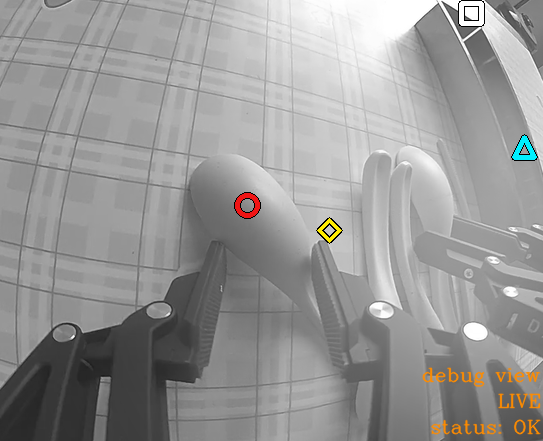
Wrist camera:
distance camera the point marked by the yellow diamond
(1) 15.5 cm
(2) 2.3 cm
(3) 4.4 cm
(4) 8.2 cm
1
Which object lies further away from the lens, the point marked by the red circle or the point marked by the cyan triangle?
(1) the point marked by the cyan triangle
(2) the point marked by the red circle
1
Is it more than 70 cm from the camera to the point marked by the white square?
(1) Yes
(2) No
2
